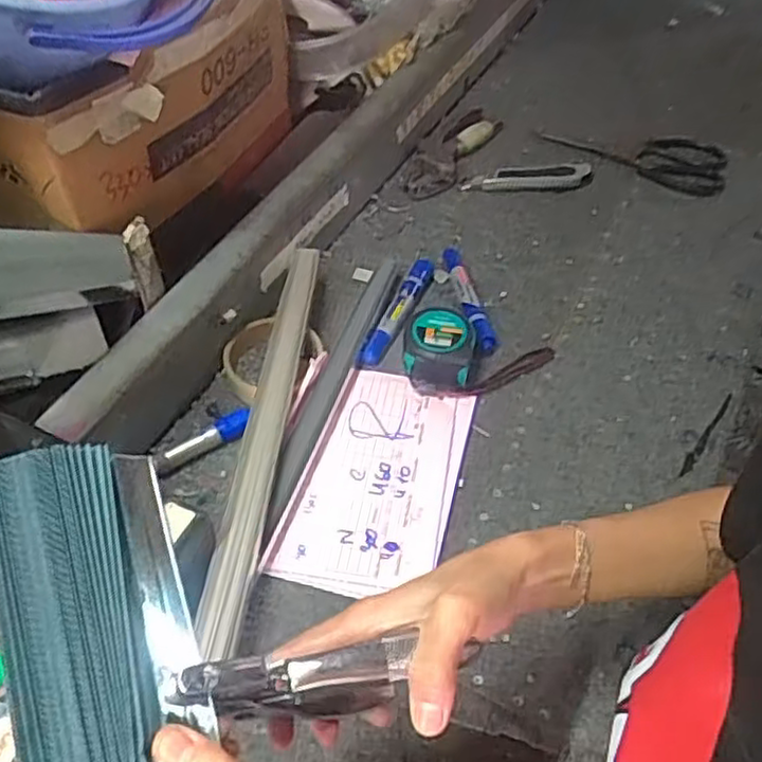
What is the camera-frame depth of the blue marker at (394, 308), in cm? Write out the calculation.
Opposite edges: (430, 260), (361, 368)
Actual span across the view ≈ 12.0 cm
Span in the image = √((430 − 361)² + (368 − 260)²) = 128 px
Focal length ≈ 740 px
Distance from the camera = focal length × actual span ÷ span in the image = 740 × 12.0 ÷ 128 = 69.4 cm
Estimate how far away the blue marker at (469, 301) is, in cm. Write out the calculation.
Opposite edges: (447, 248), (492, 354)
Actual span across the view ≈ 10.9 cm
Span in the image = √((492 − 447)² + (354 − 248)²) = 115 px
Distance from the camera = focal length × actual span ÷ span in the image = 740 × 10.9 ÷ 115 = 70.1 cm
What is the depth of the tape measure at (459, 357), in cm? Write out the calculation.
Opposite edges: (402, 352), (555, 352)
Actual span across the view ≈ 13.4 cm
Span in the image = 555 − 402 = 153 px
Distance from the camera = focal length × actual span ÷ span in the image = 740 × 13.4 ÷ 153 = 64.8 cm
